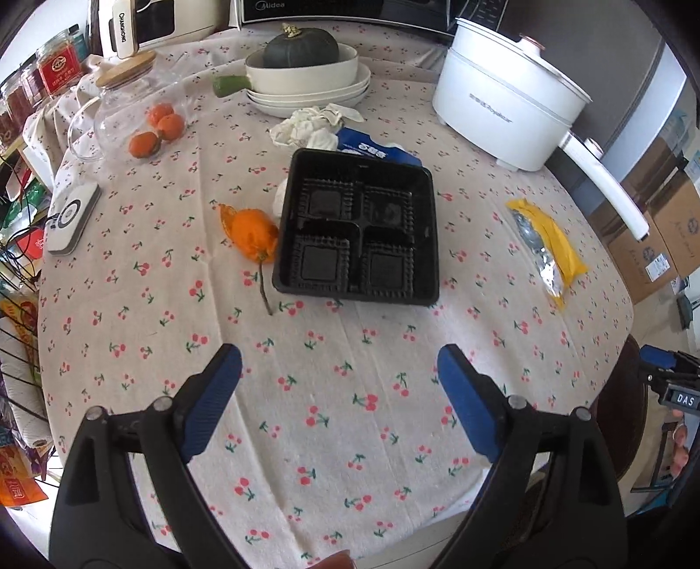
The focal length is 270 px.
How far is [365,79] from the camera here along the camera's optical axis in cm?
27.1

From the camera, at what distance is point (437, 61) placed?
38.0 centimetres

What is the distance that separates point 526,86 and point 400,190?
0.23 meters

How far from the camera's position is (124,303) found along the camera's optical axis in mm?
173

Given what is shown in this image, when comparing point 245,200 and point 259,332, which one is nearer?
point 259,332

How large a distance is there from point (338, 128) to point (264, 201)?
10.8 cm

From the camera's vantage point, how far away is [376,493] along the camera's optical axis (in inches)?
5.36

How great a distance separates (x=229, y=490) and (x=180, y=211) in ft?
0.78

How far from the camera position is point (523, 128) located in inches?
9.76

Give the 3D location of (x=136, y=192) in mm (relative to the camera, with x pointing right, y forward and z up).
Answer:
(-222, 224, 92)

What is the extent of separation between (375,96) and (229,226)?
31.7 cm

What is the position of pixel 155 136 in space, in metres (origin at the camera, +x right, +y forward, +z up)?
(-0.226, 0.242, 0.171)

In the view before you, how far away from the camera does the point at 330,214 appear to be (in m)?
0.20

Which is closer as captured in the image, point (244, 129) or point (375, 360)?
point (375, 360)

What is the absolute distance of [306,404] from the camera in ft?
0.53

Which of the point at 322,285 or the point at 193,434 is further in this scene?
the point at 322,285

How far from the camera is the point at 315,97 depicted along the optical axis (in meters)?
0.26

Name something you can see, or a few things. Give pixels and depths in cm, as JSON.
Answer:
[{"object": "blue packet", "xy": [372, 147], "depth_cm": 24.0}, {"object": "glossy black four-compartment plastic tray", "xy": [357, 228], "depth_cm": 19.2}, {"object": "orange peel", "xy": [252, 234], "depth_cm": 19.1}]
